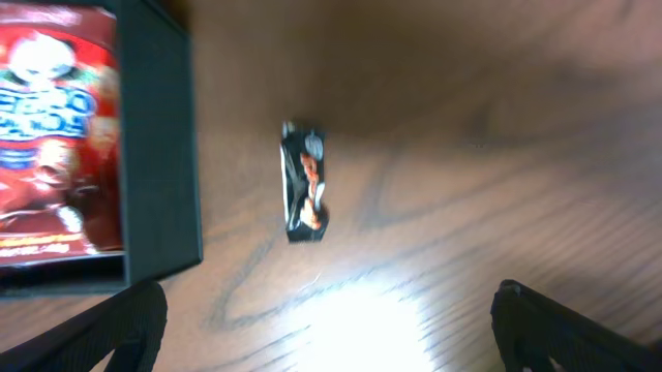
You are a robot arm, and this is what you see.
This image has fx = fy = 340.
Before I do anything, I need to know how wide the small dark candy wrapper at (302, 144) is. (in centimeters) Looks like 2.9 cm.
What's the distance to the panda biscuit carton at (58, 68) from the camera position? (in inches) It's roughly 7.0 in from the lens.
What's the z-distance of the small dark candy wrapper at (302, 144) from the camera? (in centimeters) It's 23.5 cm away.
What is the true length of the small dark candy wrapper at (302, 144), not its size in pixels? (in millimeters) It measures roughly 77 mm.
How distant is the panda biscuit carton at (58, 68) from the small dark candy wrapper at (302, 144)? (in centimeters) Roughly 14.2 cm in a straight line.
